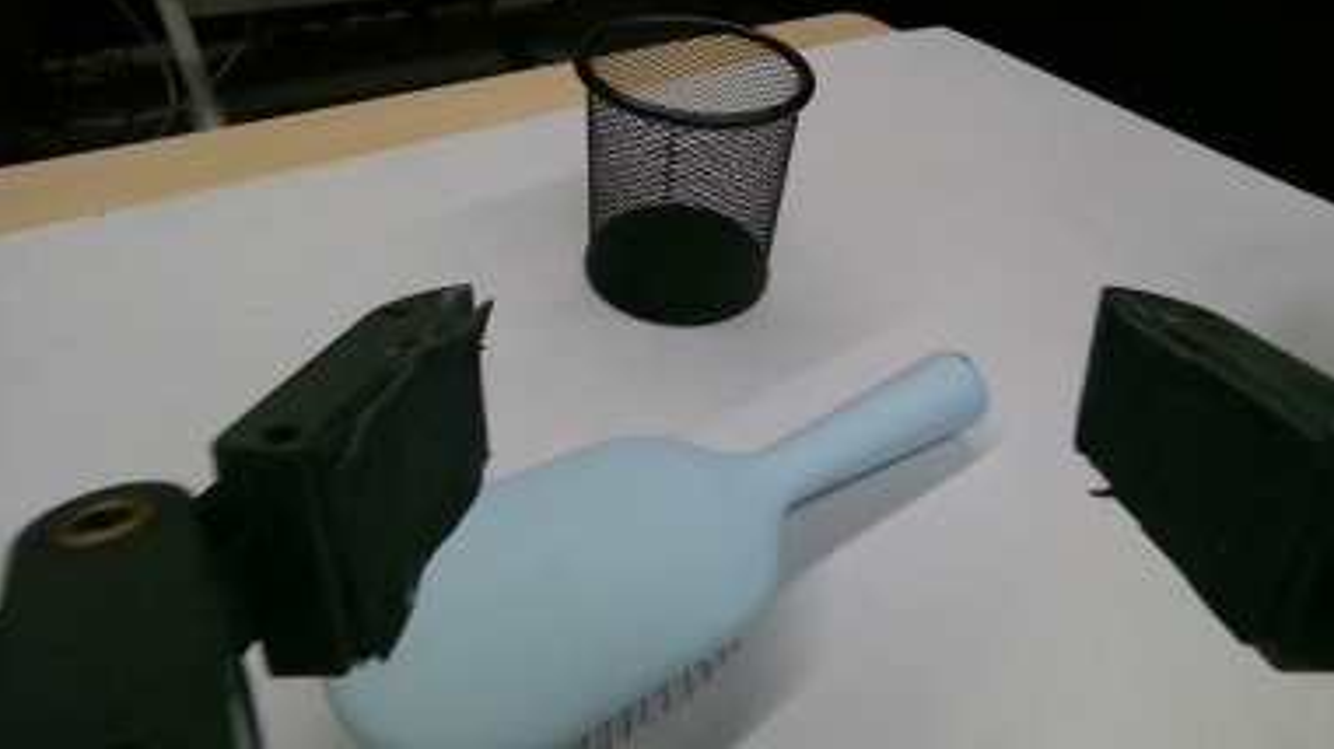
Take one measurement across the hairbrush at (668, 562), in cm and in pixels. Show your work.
Actual size: about 6.7 cm
Edges: (595, 445), (722, 647)
Apparent size = sqrt((722 - 595)^2 + (647 - 445)^2) = 239 px
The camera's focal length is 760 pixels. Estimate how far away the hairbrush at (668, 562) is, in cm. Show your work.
Distance from the camera = focal length * actual size / apparent size = 760 * 6.7 / 239 = 21.3 cm
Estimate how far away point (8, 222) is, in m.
0.350
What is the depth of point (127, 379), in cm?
26.5
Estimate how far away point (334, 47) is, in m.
1.872
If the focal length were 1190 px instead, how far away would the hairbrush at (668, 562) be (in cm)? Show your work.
Distance from the camera = focal length * actual size / apparent size = 1190 * 6.7 / 239 = 33.4 cm
